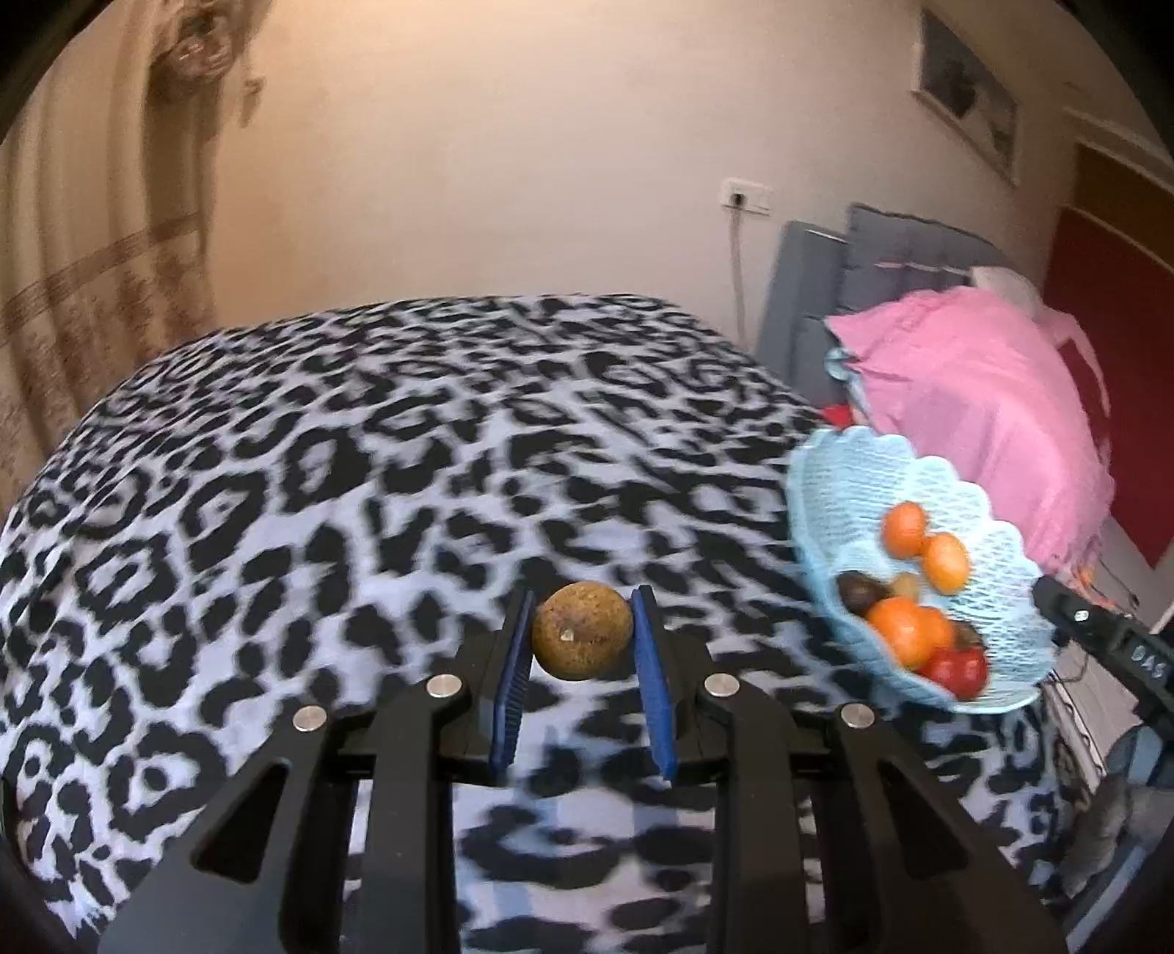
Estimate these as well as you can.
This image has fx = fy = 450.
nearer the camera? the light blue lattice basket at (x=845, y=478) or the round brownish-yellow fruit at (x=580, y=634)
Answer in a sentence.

Measured from the camera, the closer of the light blue lattice basket at (x=845, y=478) and the round brownish-yellow fruit at (x=580, y=634) is the round brownish-yellow fruit.

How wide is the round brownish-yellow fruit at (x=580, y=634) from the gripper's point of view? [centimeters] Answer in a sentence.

The round brownish-yellow fruit at (x=580, y=634) is roughly 3 cm across.

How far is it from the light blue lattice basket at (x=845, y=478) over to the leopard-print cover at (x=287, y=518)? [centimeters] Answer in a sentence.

The segment joining the light blue lattice basket at (x=845, y=478) and the leopard-print cover at (x=287, y=518) has a length of 36 cm.

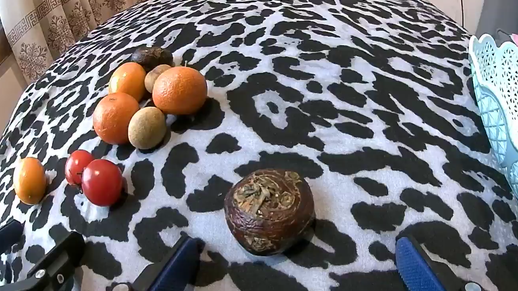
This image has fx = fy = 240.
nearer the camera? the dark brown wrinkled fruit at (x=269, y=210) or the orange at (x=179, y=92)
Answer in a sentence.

Measured from the camera, the closer of the dark brown wrinkled fruit at (x=269, y=210) and the orange at (x=179, y=92) is the dark brown wrinkled fruit.

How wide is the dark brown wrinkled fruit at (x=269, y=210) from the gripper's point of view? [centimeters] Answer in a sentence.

The dark brown wrinkled fruit at (x=269, y=210) is roughly 4 cm across.

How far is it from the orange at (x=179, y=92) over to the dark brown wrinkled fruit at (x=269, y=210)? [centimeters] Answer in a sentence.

The segment joining the orange at (x=179, y=92) and the dark brown wrinkled fruit at (x=269, y=210) has a length of 10 cm.

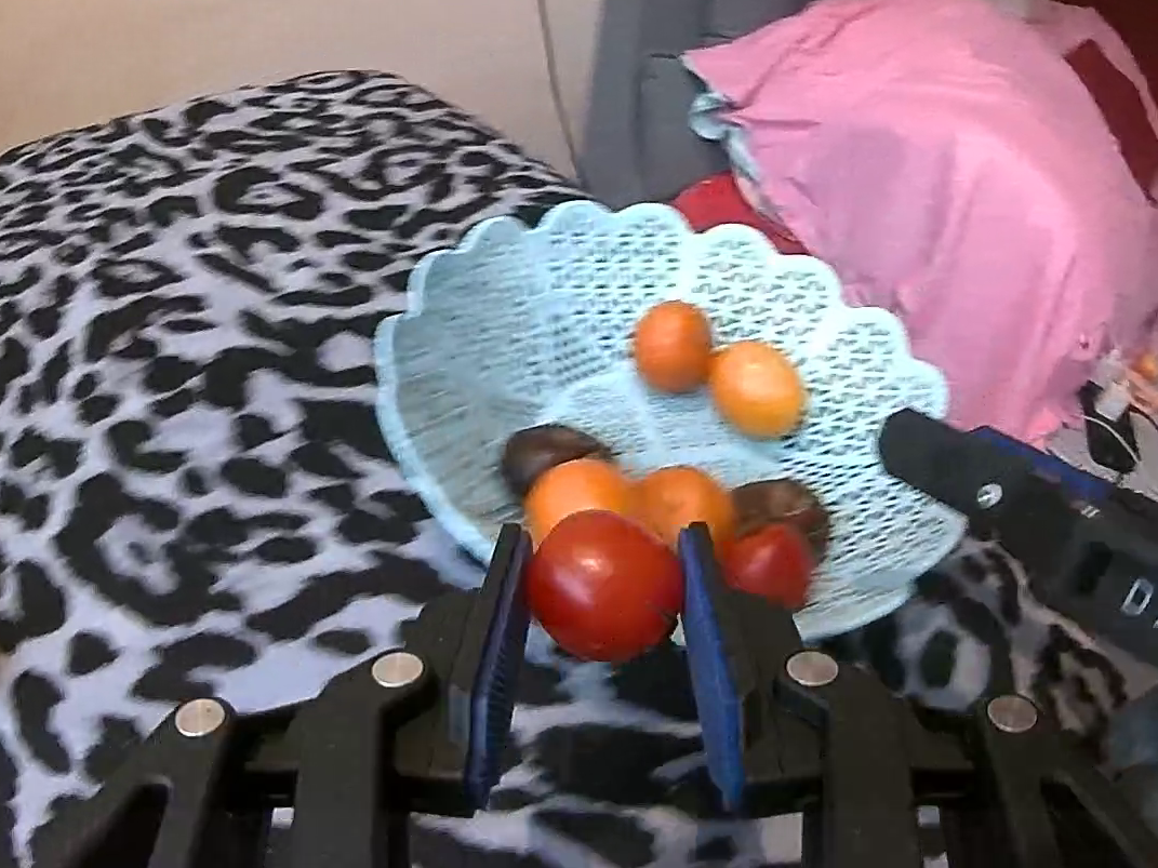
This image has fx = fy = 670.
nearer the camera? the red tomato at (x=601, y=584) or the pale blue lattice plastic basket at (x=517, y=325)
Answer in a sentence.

Measured from the camera, the closer of the red tomato at (x=601, y=584) and the pale blue lattice plastic basket at (x=517, y=325) is the red tomato.

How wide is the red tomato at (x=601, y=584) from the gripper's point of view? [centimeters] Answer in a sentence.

The red tomato at (x=601, y=584) is roughly 3 cm across.

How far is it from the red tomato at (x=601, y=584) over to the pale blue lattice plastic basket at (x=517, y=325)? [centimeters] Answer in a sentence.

The segment joining the red tomato at (x=601, y=584) and the pale blue lattice plastic basket at (x=517, y=325) has a length of 19 cm.

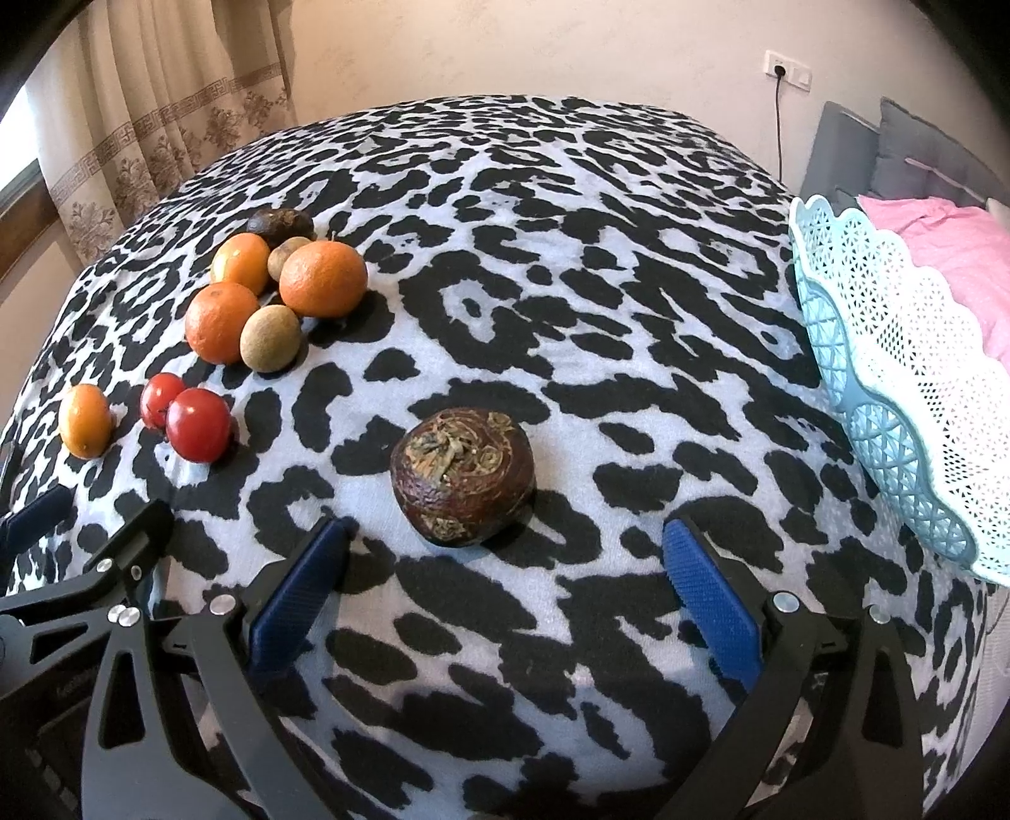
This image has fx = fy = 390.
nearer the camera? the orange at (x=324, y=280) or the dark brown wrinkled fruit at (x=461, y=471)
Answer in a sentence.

Measured from the camera, the closer of the orange at (x=324, y=280) and the dark brown wrinkled fruit at (x=461, y=471) is the dark brown wrinkled fruit.

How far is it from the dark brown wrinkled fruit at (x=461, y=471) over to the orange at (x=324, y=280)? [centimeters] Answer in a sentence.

The segment joining the dark brown wrinkled fruit at (x=461, y=471) and the orange at (x=324, y=280) has a length of 10 cm.

